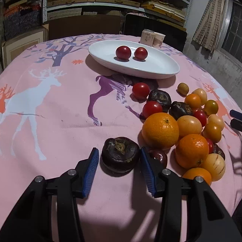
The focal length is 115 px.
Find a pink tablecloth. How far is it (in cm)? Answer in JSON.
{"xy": [55, 115], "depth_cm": 14.7}
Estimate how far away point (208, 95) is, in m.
0.270
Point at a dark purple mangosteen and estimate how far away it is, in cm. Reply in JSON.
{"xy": [120, 156], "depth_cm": 10.7}
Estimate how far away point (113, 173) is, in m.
0.114
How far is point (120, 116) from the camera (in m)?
0.166
